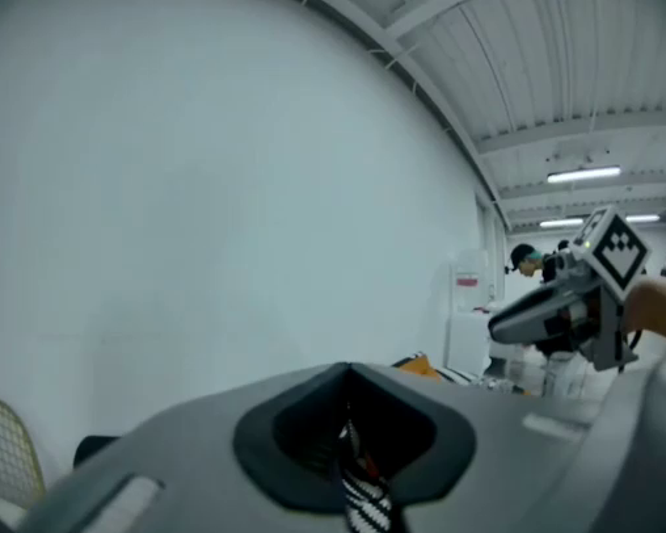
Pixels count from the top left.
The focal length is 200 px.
nearer of the spot at (386, 267) and the spot at (340, 310): The spot at (340, 310)
the spot at (167, 246) depth (from camera): 430 millimetres
the spot at (386, 267) ↔ the spot at (167, 246) distance: 920 millimetres
